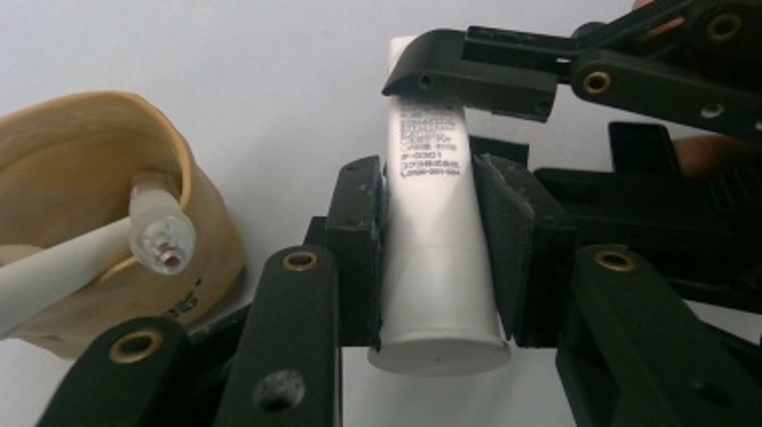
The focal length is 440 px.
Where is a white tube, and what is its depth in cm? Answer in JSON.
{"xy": [5, 295], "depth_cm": 8.9}
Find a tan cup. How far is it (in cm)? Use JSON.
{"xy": [53, 161], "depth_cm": 15.1}
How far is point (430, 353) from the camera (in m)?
0.08
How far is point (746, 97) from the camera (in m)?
0.09
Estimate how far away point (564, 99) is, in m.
0.24
